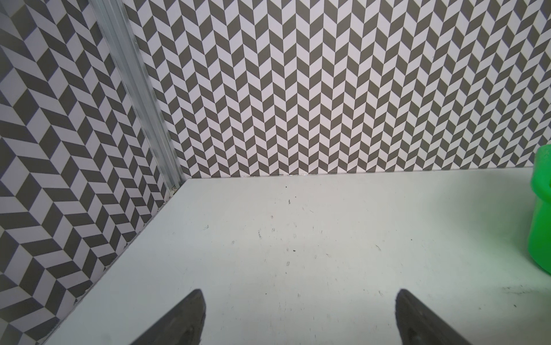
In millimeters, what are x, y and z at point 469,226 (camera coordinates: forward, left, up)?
(318, -285, -59)

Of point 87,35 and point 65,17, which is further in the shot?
point 87,35

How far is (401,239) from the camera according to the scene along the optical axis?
0.987ft

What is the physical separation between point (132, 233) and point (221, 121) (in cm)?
28.0

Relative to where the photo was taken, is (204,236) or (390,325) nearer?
(390,325)

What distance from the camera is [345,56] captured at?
1.297 ft

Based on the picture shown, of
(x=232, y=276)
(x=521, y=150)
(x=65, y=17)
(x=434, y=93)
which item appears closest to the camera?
(x=232, y=276)

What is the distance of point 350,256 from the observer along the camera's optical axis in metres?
0.275

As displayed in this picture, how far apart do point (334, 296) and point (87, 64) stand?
0.478 m

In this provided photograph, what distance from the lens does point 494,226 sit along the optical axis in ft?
1.036

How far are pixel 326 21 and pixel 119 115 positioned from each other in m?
0.418

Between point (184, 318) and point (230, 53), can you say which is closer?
point (184, 318)

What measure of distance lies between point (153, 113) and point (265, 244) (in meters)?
0.369

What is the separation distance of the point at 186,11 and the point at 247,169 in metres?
0.310

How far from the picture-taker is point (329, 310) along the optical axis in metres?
0.215

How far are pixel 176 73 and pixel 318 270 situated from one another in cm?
45.6

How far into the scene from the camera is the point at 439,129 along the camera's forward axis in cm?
45.9

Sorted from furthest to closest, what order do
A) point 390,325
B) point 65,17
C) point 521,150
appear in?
point 521,150 → point 65,17 → point 390,325

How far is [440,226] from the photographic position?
0.322m

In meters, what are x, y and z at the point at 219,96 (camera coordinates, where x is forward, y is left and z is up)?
(0.427, 0.169, 0.190)

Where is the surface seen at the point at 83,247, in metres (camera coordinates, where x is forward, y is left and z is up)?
(0.285, 0.315, -0.082)

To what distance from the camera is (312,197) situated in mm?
394

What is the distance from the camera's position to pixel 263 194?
40.4 centimetres
